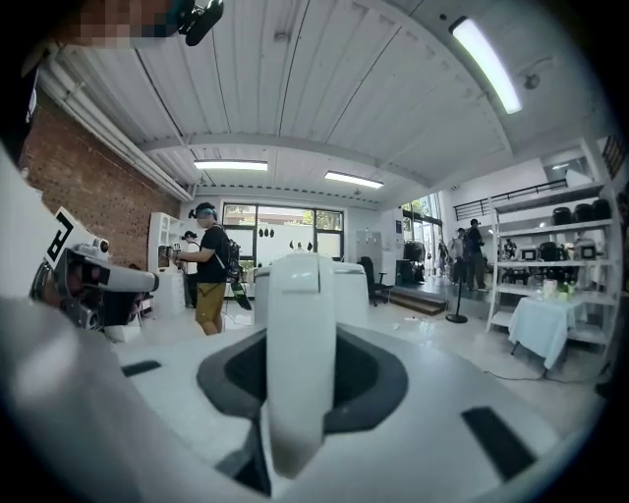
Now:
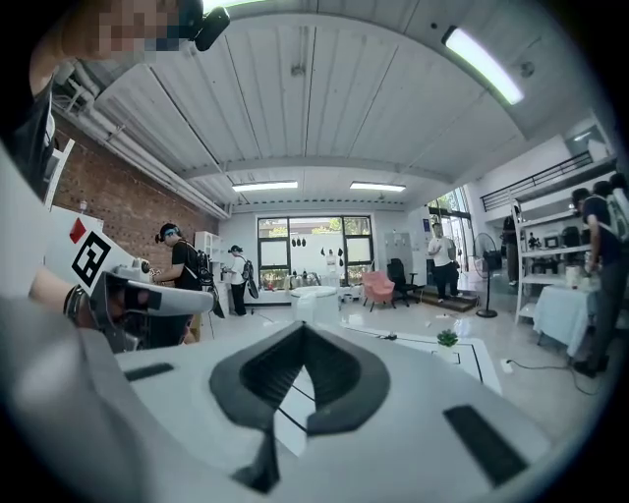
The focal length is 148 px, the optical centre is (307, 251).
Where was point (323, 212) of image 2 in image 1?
[295, 203]
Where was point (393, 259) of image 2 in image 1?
[363, 258]
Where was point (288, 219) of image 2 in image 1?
[257, 207]
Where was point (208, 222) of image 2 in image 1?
[168, 203]
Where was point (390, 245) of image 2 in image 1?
[361, 243]
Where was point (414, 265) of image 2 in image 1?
[383, 265]
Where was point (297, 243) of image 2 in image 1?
[264, 233]
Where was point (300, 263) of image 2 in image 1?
[266, 255]
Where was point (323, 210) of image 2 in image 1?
[295, 201]
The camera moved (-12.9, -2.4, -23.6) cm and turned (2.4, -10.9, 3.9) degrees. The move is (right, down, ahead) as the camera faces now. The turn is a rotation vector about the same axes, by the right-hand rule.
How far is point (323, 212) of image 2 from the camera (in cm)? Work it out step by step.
In image 1: (295, 203)
Lens distortion: small
Corrected for the turn = (295, 203) rotated by (-2.4, 10.9, -3.9) degrees = (320, 210)
Disparity in x = 320 - 323 = -3 px, too small to triangulate
Depth ~ 430.8 cm
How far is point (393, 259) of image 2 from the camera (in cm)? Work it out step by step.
In image 1: (363, 258)
Lens distortion: too large to triangulate
Depth ~ 354.4 cm
